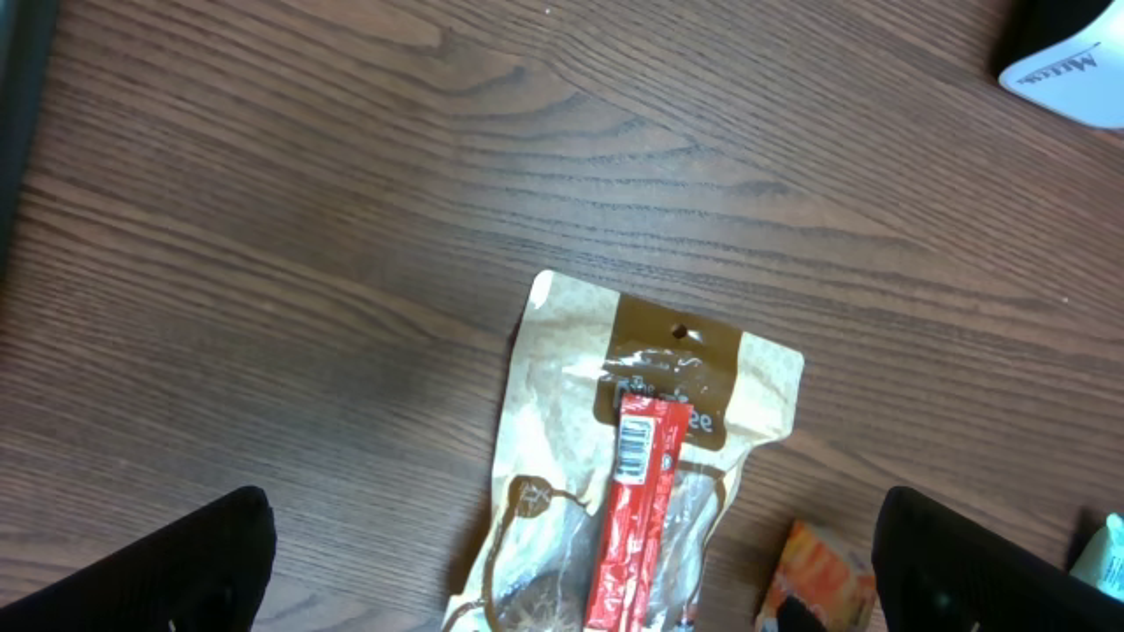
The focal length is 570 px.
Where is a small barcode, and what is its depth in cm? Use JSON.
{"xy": [634, 441], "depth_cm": 26.4}
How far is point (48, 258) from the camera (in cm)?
24.5
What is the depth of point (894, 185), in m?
0.304
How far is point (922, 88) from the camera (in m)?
0.297
